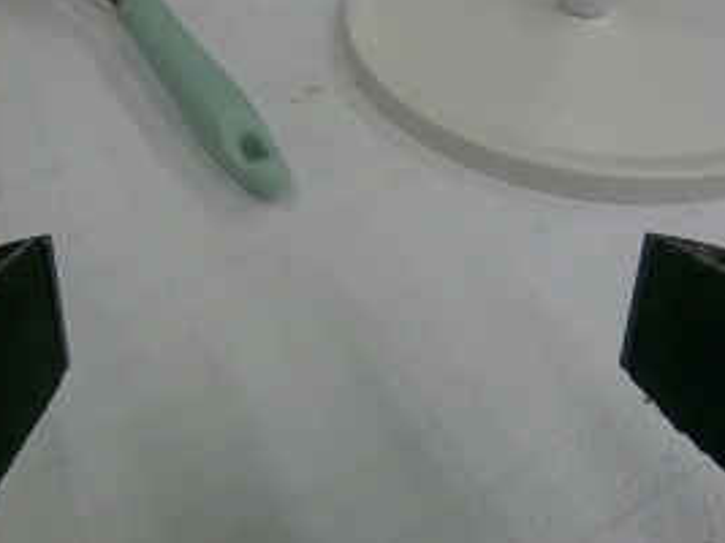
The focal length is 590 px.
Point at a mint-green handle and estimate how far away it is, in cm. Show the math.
Pixel: (210, 99)
Edge pixels: (180, 111), (226, 76)
Apparent span = sqrt((226 - 180)**2 + (111 - 76)**2) = 58 px
Actual span ~ 2.2 cm
Depth = focal length * actual span / apparent span = 590 * 2.2 / 58 = 22.4 cm
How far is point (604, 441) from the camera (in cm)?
15.2
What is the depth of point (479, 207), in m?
0.20
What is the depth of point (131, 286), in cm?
19.6
